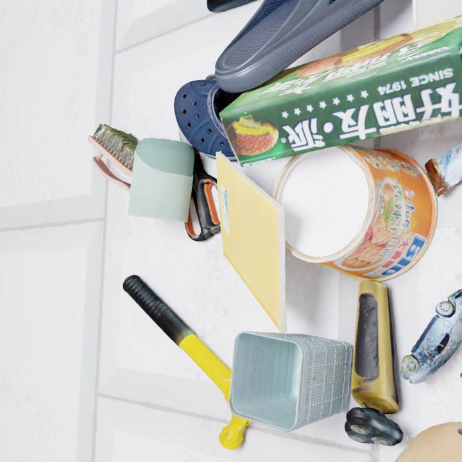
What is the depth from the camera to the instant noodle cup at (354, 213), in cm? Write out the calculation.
Edges: (272, 196), (437, 196)
True size across the view ~ 17.2 cm
Size in pixels = 437 - 272 = 165 px
Focal length ~ 590 px
Distance from the camera = focal length * true size / size in pixels = 590 * 17.2 / 165 = 61.5 cm
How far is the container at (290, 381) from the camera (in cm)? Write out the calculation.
Edges: (230, 380), (351, 379)
True size across the view ~ 13.1 cm
Size in pixels = sqrt((351 - 230)**2 + (380 - 379)**2) = 121 px
Distance from the camera = focal length * true size / size in pixels = 590 * 13.1 / 121 = 63.9 cm
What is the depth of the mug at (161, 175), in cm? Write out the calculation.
Edges: (167, 139), (157, 218)
True size across the view ~ 11.1 cm
Size in pixels = sqrt((167 - 157)**2 + (218 - 139)**2) = 80 px
Distance from the camera = focal length * true size / size in pixels = 590 * 11.1 / 80 = 81.9 cm
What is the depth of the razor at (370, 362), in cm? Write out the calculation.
Edges: (374, 280), (373, 443)
True size across the view ~ 16.9 cm
Size in pixels = sqrt((374 - 373)**2 + (443 - 280)**2) = 163 px
Distance from the camera = focal length * true size / size in pixels = 590 * 16.9 / 163 = 61.2 cm
